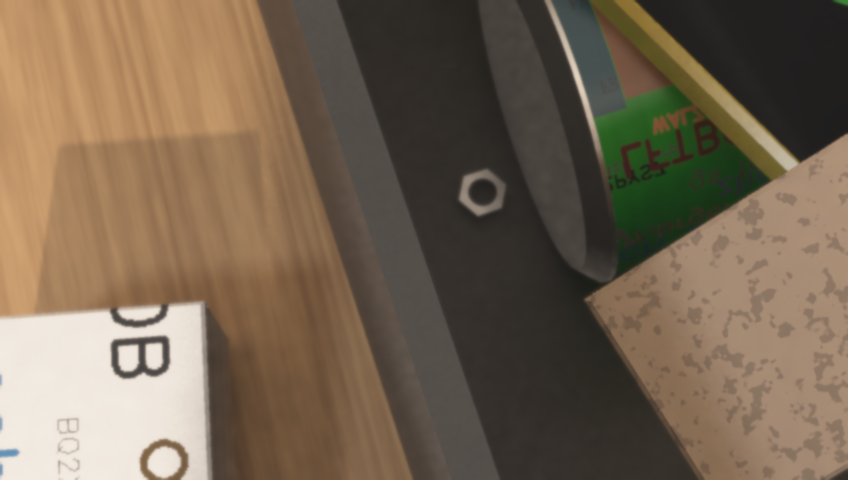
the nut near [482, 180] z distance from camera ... 0.351 metres
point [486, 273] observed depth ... 0.349 metres
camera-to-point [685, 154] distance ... 0.288 metres
